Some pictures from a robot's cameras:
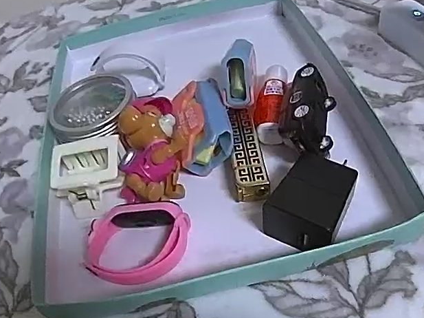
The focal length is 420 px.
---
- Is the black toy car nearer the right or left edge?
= right
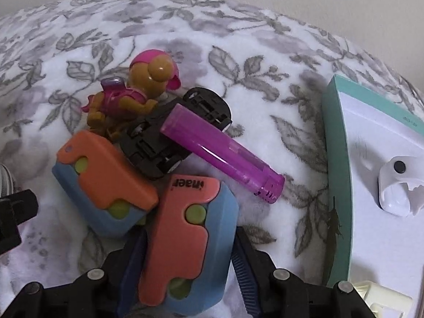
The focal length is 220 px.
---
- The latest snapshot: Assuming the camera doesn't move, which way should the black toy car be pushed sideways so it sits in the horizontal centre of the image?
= right
